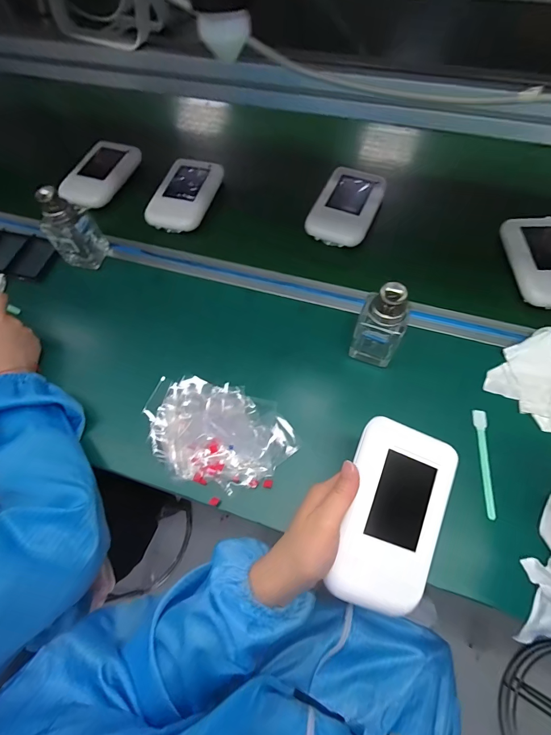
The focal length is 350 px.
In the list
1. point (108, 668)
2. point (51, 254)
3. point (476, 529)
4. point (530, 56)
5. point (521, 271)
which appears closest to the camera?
point (108, 668)

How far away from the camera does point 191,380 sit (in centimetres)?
43.9

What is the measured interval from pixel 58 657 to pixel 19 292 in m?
0.513

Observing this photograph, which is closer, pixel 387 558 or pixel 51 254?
pixel 387 558

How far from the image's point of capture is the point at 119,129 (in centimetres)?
73.8

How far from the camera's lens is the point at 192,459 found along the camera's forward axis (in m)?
0.410

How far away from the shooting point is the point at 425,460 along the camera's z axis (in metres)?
0.316

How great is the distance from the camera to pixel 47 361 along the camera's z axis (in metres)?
0.492

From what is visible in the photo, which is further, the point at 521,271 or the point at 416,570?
the point at 521,271

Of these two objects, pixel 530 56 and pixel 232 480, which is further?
pixel 530 56

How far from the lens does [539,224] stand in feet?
1.712

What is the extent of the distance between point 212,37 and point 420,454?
0.345 meters

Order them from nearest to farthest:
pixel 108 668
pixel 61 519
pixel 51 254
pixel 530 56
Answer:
pixel 108 668
pixel 61 519
pixel 51 254
pixel 530 56

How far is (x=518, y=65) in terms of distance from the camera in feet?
2.244

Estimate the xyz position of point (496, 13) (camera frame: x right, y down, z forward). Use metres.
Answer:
(0.409, -0.656, 0.640)

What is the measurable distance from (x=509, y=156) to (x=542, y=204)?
0.118 metres

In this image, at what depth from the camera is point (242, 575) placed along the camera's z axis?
294mm

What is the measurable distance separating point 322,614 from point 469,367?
35.5 centimetres

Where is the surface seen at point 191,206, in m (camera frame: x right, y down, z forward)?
(-0.142, -0.270, 0.580)

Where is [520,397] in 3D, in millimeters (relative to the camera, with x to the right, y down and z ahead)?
(302, 37, 425)

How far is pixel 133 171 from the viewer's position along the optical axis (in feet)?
2.290

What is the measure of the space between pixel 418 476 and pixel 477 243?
0.667 metres

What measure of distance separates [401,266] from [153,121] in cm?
66.1
